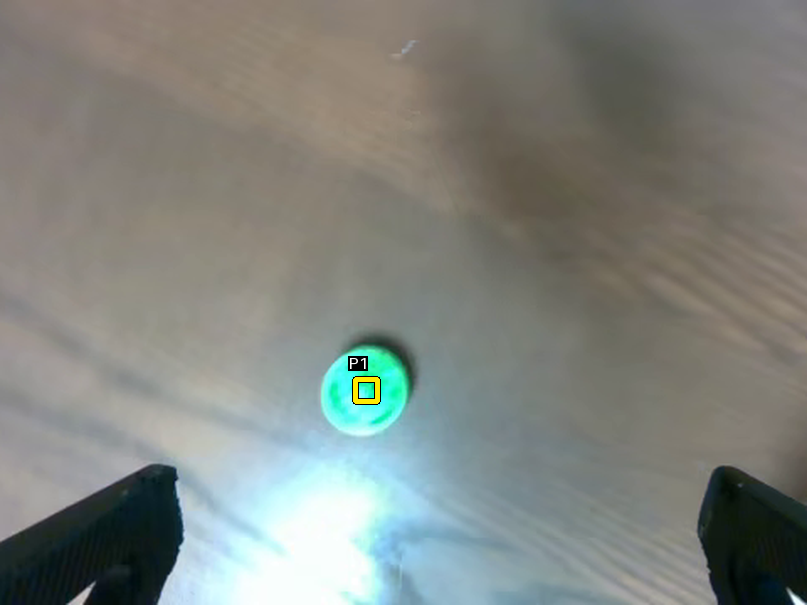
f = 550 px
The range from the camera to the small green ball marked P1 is 33.8 centimetres.
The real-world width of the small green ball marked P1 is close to 5.8 centimetres.
